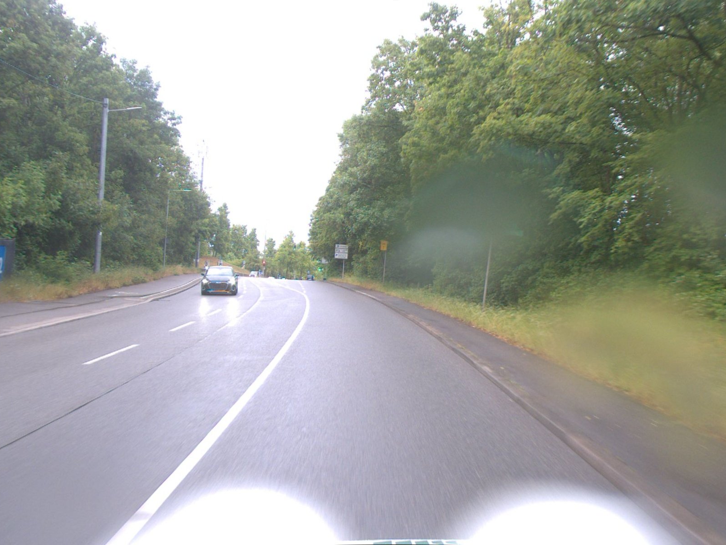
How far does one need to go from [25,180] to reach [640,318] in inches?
910

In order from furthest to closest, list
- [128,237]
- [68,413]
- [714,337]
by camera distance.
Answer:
[128,237], [714,337], [68,413]

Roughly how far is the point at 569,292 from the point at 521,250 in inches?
150

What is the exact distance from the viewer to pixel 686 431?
6729mm

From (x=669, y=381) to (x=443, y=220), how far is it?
19.6 meters

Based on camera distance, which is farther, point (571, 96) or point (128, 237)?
point (128, 237)

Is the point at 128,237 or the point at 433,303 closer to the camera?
the point at 433,303

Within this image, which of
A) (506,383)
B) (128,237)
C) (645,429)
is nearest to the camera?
(645,429)

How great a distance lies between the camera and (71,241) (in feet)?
112

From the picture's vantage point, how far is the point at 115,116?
43472 mm

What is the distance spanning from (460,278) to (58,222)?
686 inches

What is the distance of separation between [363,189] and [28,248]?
2475 cm

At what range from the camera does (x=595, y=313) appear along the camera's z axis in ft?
60.2

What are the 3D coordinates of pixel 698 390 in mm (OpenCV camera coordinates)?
(3471, 1167, 7461)

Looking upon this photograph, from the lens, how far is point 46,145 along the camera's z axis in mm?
36348

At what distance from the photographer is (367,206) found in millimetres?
49746

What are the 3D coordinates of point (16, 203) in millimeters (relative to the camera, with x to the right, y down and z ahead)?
(-12959, -2462, 27950)

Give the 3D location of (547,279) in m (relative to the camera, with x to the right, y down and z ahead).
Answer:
(5.81, 0.22, 22.80)

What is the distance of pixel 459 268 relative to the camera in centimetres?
3023

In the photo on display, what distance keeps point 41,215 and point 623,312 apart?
2257 centimetres

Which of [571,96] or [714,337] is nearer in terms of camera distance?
[714,337]

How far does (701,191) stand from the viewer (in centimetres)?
1644

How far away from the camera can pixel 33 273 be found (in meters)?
28.6
